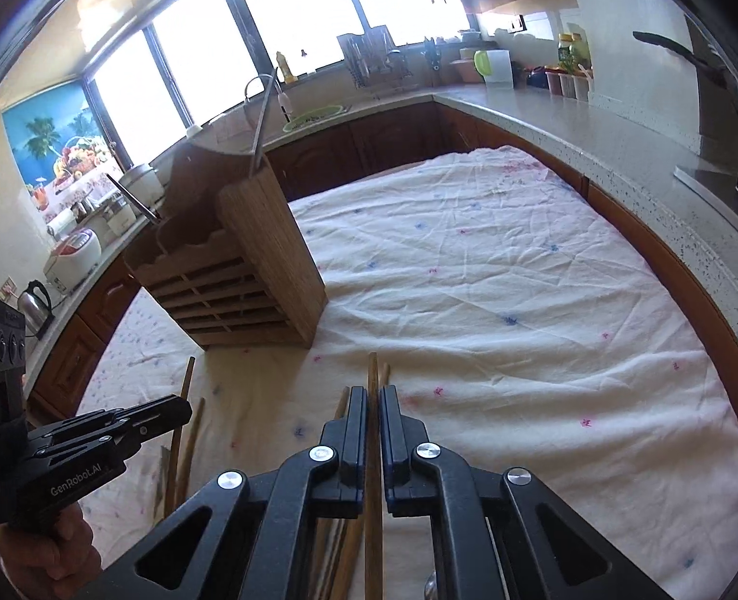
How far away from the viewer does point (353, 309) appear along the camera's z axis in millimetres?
251

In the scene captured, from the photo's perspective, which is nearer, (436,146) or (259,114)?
(436,146)

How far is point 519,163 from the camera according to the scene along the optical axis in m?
0.369

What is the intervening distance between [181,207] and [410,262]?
0.727 feet

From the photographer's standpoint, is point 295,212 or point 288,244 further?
point 295,212

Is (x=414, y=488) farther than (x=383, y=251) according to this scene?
No

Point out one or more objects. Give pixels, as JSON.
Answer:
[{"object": "curved counter", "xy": [604, 146]}, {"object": "darker wooden chopstick", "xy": [373, 373]}]

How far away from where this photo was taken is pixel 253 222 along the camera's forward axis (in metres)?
0.178

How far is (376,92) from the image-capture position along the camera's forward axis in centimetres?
123.9

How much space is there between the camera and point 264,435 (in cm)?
18.5

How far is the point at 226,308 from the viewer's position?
0.715 ft

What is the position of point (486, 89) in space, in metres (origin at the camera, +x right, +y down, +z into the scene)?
(0.419, -0.766, 0.811)

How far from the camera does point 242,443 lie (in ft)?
0.607

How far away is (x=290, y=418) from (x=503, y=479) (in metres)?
0.163

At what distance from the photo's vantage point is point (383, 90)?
1.227 m

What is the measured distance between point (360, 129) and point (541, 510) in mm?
1247

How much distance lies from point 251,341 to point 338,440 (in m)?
0.190

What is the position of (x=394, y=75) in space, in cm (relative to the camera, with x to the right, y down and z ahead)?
(12.4, -111.5, 115.4)
